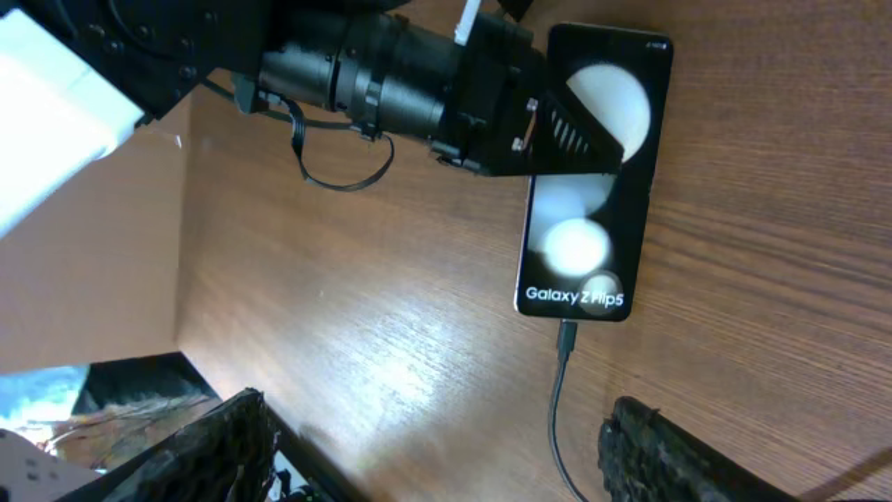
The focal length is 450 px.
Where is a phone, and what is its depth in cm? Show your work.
Position in the image: (587, 208)
Opposite edges: (575, 318), (613, 28)
Apparent size = √((613 − 575)² + (318 − 28)²) = 292 px
Actual size ≈ 17.1 cm
Distance = focal length × actual size / apparent size = 450 × 17.1 / 292 = 26.4 cm
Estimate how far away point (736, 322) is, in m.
0.24
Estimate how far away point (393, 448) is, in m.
0.43
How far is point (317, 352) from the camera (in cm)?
51.9
